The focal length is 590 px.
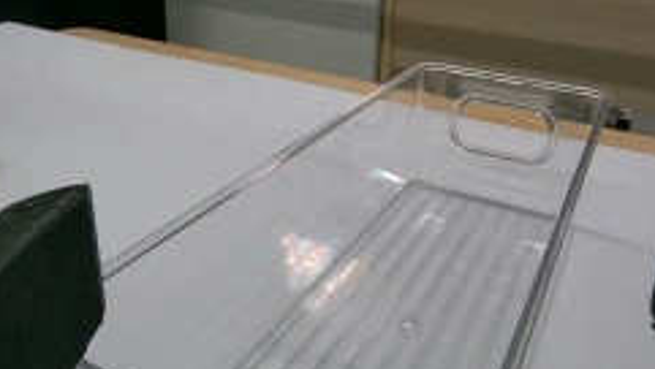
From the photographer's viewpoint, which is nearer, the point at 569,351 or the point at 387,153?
the point at 569,351

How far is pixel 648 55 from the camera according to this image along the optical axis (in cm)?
129.6

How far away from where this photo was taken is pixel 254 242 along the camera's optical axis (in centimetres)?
20.9

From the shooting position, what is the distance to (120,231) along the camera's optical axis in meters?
0.294

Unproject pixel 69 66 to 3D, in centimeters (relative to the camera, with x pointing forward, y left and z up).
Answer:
(54.7, 24.1, 11.1)

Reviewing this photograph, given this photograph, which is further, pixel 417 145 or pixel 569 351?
pixel 417 145

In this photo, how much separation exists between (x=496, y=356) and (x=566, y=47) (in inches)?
51.71

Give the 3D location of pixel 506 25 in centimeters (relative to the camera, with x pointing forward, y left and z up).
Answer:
(142.2, -43.6, 38.7)

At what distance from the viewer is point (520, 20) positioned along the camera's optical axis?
1.399 m

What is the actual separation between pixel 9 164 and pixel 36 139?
3.9 cm

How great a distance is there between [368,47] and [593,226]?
4.426 ft

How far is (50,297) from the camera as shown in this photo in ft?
0.260

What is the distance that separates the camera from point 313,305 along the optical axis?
247 millimetres

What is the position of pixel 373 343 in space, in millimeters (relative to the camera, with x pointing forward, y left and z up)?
(228, -18, -61)

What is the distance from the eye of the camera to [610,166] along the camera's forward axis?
0.383 meters

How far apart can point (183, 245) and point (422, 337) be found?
0.350 feet

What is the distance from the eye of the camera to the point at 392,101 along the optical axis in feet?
0.974

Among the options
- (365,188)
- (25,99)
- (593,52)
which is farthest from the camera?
(593,52)

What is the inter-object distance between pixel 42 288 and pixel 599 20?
1450mm

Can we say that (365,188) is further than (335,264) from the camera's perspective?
Yes

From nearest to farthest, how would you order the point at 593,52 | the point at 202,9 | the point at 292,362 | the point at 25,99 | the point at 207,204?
1. the point at 207,204
2. the point at 292,362
3. the point at 25,99
4. the point at 593,52
5. the point at 202,9

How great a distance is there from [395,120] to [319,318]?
118 millimetres

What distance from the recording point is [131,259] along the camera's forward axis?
0.511 feet
